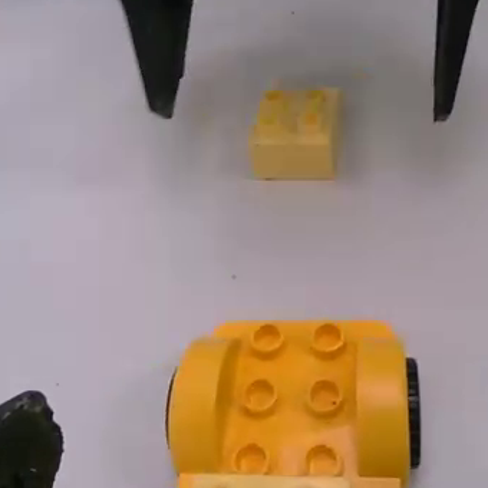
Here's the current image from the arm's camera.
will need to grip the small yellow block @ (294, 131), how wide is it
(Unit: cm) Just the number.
3.2
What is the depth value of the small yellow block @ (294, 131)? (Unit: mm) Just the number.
212
